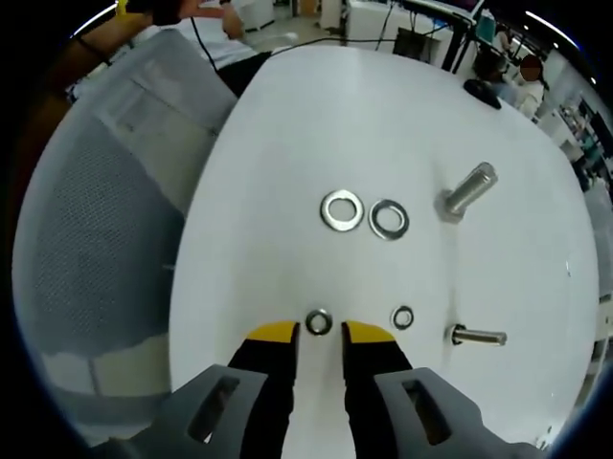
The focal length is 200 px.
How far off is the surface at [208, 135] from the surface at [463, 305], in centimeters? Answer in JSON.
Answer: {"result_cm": 35.3}
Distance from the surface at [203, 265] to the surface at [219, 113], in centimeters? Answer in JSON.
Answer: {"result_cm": 20.3}
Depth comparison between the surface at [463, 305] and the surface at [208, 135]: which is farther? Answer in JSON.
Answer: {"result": "surface at [208, 135]"}
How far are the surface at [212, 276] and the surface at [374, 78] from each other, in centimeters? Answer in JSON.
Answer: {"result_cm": 33.9}
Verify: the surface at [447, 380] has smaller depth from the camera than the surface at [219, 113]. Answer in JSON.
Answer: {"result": true}
